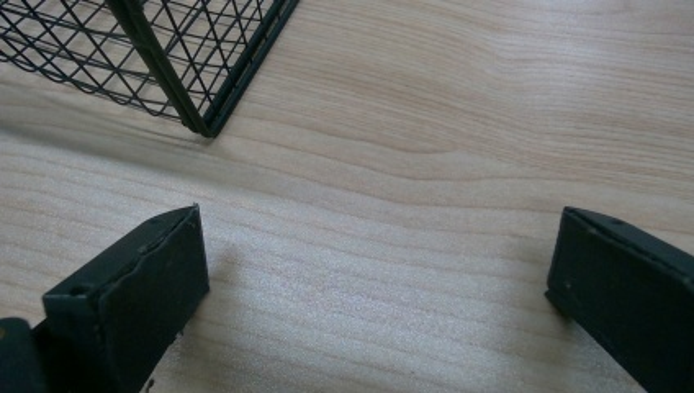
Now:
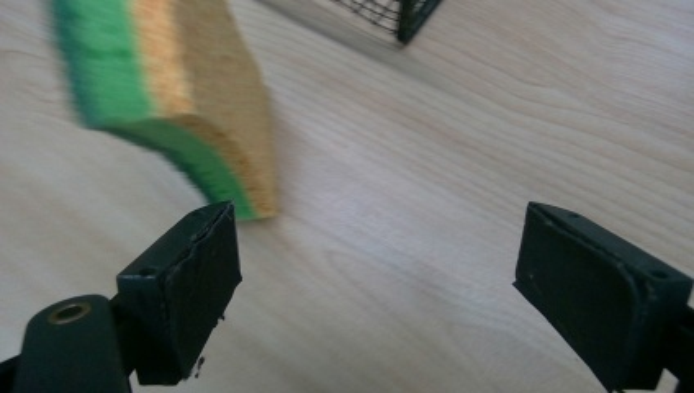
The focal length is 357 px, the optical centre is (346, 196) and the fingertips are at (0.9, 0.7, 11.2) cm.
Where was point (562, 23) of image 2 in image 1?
[440, 56]
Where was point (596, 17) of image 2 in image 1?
[481, 39]
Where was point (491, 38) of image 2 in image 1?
[347, 96]
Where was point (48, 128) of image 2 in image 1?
out of view
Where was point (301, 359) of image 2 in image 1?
out of view
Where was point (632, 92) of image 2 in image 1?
[566, 130]
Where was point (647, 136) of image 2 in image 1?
[616, 193]
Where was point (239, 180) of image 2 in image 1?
out of view
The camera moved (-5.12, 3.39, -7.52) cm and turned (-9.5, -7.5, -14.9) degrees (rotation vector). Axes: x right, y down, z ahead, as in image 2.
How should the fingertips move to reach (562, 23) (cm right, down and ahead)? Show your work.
Same point in image 1: (440, 56)
Lens distortion: small, but the shift is too small to rely on once the turn is undone
Depth by eye ≈ 19.3 cm
Right of the camera = (x − centre x) × depth ÷ focal length = (562 − 346) × 19.3 ÷ 357 = 11.7 cm
Down from the camera = (y − centre y) × depth ÷ focal length = (23 − 196) × 19.3 ÷ 357 = -9.4 cm
From the fingertips = (right, down, depth) − fingertips = (11.7, -9.4, 19.3) − (0.9, 0.7, 11.2) = (10.8, -10.1, 8.1) cm
Would the fingertips close on that exact spot? no
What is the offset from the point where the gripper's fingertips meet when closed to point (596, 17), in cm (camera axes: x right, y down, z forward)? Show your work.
Same point in image 1: (481, 39)
Lens distortion: small, but the shift is too small to rely on once the turn is undone
Depth by eye ≈ 19.4 cm
Right of the camera = (x − centre x) × depth ÷ focal length = (596 − 346) × 19.4 ÷ 357 = 13.6 cm
Down from the camera = (y − centre y) × depth ÷ focal length = (17 − 196) × 19.4 ÷ 357 = -9.7 cm
From the fingertips = (right, down, depth) − fingertips = (13.6, -9.7, 19.4) − (0.9, 0.7, 11.2) = (12.7, -10.4, 8.2) cm
Would the fingertips close on that exact spot? no
